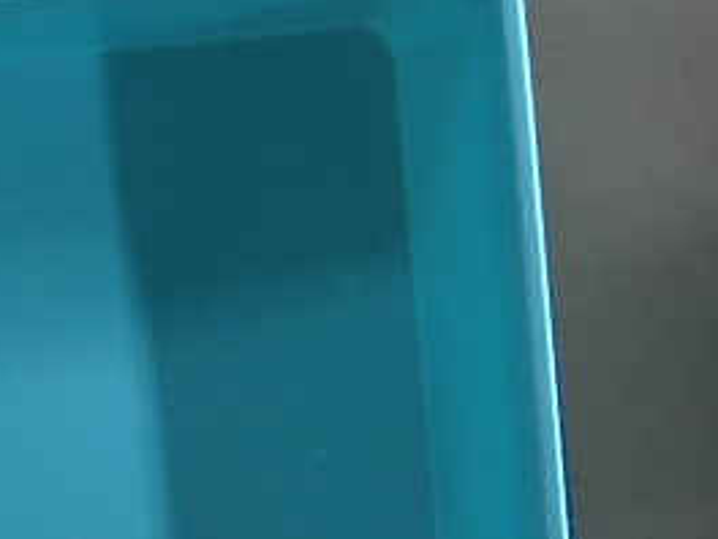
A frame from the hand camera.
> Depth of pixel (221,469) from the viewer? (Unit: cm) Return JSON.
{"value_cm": 35.2}
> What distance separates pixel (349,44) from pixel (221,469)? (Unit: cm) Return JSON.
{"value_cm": 12.2}
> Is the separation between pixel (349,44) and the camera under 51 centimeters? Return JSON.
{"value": true}
